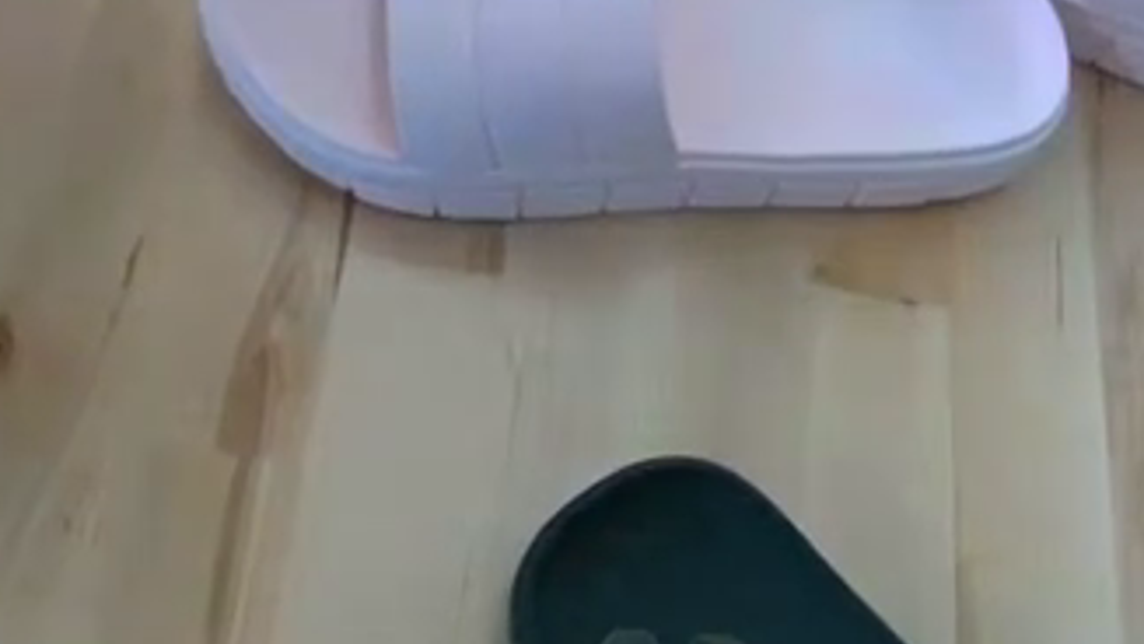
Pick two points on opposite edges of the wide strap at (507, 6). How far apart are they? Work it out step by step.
Real size ≈ 6.7 cm
Edge pixels: (391, 11), (653, 0)
Size in pixels = √((653 - 391)² + (11 - 0)²) = 262 px
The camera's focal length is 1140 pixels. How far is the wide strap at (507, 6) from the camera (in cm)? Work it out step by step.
Depth = focal length × real size / size in pixels = 1140 × 6.7 / 262 = 29.2 cm
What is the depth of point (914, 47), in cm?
32.4
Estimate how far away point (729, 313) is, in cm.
32.5
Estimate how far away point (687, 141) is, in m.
0.313
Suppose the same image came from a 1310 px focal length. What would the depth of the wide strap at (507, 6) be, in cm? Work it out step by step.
Depth = focal length × real size / size in pixels = 1310 × 6.7 / 262 = 33.5 cm
